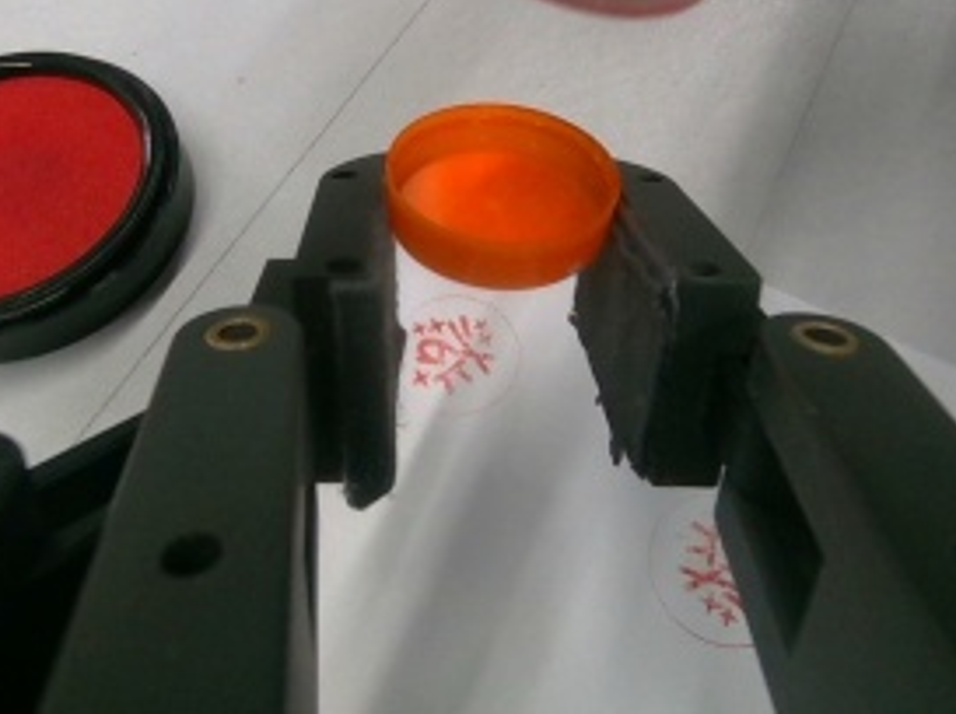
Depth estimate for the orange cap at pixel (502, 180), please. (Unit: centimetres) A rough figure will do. 9 centimetres, roughly.
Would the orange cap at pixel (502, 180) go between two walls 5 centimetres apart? Yes
